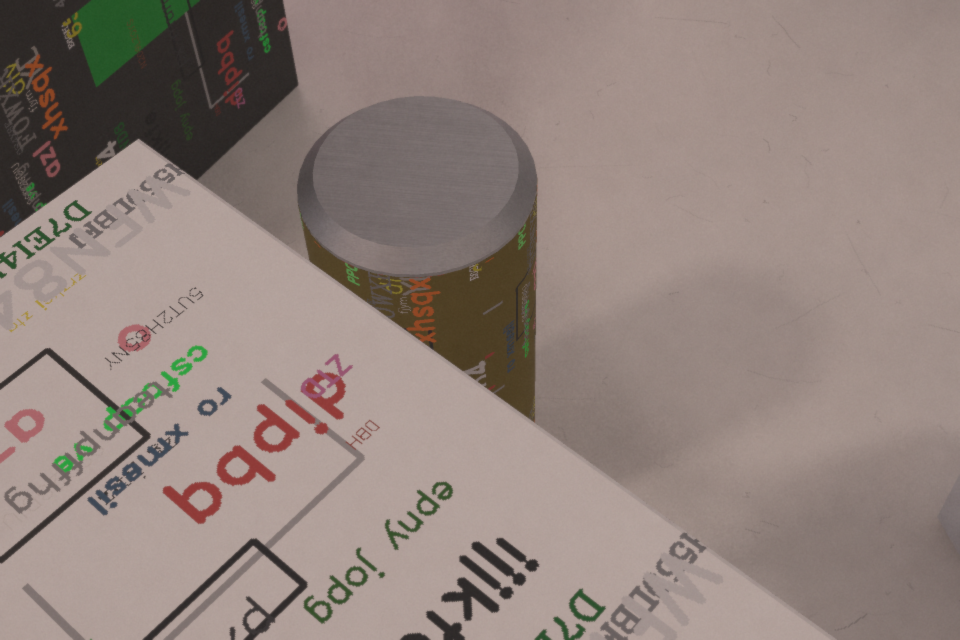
Comparing how far pixel (219, 383) and pixel (45, 41) are from the camera, the farther is pixel (45, 41).
Looking through the camera, pixel (939, 50) is about 501 millimeters away.
From the lens, pixel (416, 494) is about 145 millimeters away.
